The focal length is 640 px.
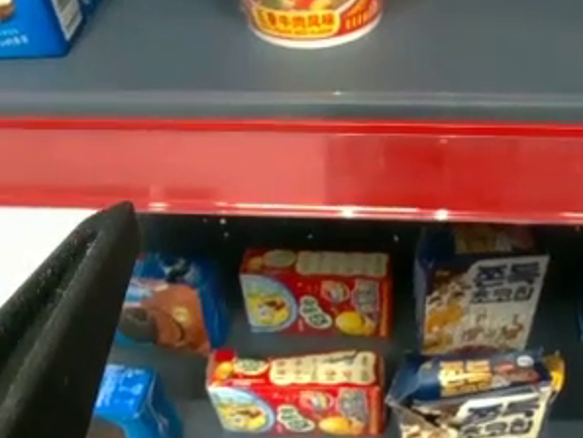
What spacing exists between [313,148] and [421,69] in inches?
2.21

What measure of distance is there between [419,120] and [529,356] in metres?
0.270

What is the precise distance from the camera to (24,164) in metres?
0.278

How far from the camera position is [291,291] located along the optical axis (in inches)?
24.09

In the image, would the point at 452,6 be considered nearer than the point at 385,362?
Yes

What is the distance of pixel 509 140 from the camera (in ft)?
0.788

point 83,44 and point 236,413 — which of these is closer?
point 83,44

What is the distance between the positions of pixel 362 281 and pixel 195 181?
0.347 meters

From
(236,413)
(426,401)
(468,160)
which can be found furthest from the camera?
(236,413)

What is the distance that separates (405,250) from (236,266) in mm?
171

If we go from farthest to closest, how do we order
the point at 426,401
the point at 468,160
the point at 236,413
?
the point at 236,413
the point at 426,401
the point at 468,160

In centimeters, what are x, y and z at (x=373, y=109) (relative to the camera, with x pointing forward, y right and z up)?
(24.9, 3.2, 4.2)

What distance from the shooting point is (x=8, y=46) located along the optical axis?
0.299 m

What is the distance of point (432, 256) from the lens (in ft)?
1.696

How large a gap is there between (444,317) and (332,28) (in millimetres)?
343

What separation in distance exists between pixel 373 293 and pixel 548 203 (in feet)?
1.183

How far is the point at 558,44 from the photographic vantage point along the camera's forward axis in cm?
27.1

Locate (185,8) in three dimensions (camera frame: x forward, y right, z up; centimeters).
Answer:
(32.4, -5.1, 10.2)

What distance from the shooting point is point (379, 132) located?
0.812 feet

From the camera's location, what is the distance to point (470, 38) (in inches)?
11.02

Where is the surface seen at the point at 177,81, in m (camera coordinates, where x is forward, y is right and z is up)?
(0.270, -0.046, 0.056)

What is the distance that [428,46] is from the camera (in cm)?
27.8
